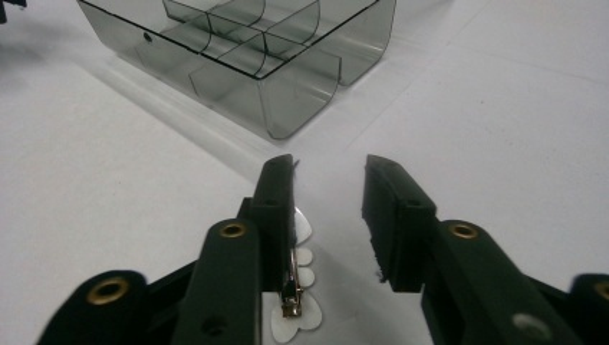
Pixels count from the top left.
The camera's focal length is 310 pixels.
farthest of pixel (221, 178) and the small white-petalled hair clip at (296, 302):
Pixel (221, 178)
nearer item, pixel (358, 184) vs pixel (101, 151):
Pixel (358, 184)
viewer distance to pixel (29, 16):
314 mm
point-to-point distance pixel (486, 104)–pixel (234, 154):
147 mm
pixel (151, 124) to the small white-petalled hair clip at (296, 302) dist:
140 mm
